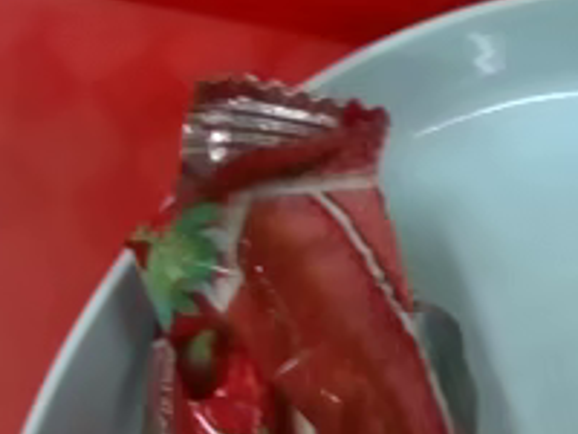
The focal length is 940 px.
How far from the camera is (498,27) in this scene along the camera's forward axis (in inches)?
5.07

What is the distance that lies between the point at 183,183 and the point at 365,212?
0.070 ft

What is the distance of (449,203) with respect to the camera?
0.463 feet

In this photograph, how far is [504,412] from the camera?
0.137 metres

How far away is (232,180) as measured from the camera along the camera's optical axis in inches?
4.34

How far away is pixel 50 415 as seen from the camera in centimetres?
11.6

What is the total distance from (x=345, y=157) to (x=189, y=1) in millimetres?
53

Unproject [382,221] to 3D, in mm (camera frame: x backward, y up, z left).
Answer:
(-112, -1, -12)

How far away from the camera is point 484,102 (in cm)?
13.9

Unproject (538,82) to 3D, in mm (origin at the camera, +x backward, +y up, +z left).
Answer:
(-137, 20, -38)

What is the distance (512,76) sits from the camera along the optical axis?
0.447 ft

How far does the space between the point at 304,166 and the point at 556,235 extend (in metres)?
0.051

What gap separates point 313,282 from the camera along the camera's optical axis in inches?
4.37

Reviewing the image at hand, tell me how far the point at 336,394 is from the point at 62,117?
6.6 centimetres

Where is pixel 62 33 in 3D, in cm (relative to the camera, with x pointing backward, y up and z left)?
(-15.3, 2.9, 3.5)

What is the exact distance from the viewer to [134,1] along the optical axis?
153 mm
